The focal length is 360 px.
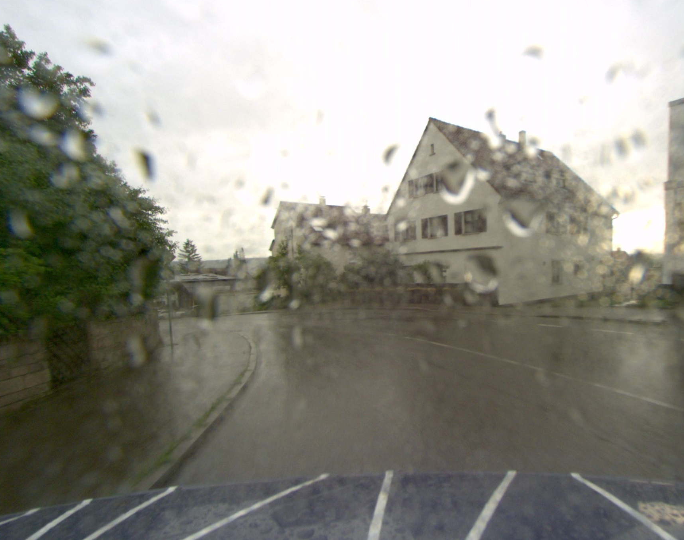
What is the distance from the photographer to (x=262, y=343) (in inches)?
481

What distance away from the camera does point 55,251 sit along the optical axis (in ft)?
26.7

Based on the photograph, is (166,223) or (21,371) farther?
(166,223)

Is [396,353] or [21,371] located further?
[396,353]

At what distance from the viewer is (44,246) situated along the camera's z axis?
7.72 meters

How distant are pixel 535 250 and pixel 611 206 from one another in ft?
34.1

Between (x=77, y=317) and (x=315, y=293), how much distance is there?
24129mm

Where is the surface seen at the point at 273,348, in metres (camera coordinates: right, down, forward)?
(-1.90, 2.34, 10.91)

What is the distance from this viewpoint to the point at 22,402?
5.43 m

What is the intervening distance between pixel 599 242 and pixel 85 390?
28.9m

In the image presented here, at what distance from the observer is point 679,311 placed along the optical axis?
30.8 feet

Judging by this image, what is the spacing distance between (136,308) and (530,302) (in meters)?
19.1

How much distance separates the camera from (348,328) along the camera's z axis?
13699 mm

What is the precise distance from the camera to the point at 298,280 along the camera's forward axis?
34.4 m

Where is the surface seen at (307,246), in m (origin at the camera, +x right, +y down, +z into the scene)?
(-2.85, -2.17, 35.08)

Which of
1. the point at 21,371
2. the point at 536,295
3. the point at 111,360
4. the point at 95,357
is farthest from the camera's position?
the point at 536,295

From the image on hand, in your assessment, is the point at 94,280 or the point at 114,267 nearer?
the point at 94,280

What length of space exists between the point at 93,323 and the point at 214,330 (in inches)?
465

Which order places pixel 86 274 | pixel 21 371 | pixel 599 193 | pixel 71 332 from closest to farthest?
pixel 21 371 → pixel 71 332 → pixel 86 274 → pixel 599 193

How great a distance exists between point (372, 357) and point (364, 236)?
30.2m

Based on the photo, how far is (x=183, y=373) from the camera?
25.9ft

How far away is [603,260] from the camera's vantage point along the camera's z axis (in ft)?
78.9

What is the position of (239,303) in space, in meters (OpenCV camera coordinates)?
(-12.57, 4.32, 48.26)
